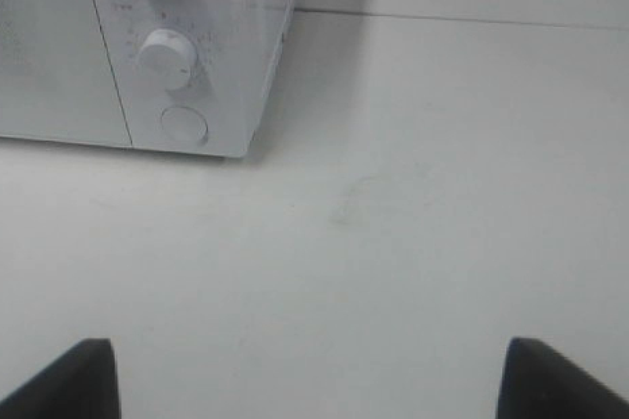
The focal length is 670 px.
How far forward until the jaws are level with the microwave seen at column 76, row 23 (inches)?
14.9 in.
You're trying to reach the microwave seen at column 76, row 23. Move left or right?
Left.
